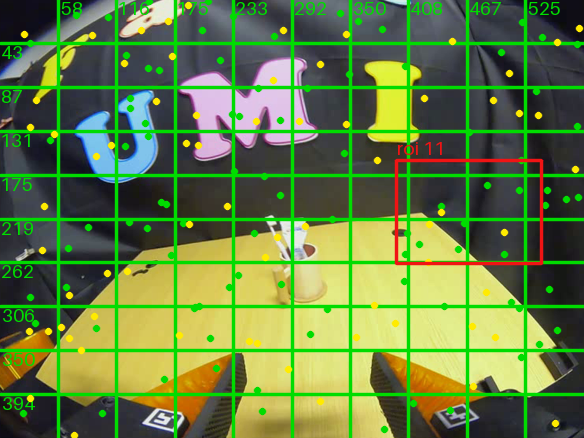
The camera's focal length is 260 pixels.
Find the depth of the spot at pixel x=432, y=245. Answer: Looks like 62.1 centimetres.
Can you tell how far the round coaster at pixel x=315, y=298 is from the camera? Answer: 50.0 centimetres.
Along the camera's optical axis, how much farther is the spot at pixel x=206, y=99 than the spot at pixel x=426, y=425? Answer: 55.3 centimetres more distance.
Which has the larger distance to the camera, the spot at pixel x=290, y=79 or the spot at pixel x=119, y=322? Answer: The spot at pixel x=290, y=79 is farther.
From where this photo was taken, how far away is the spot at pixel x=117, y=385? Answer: Depth: 28.4 centimetres.
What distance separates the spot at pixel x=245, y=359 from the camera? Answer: 36.3 centimetres.
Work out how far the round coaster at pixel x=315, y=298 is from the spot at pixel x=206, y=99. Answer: 64.2 centimetres or so.
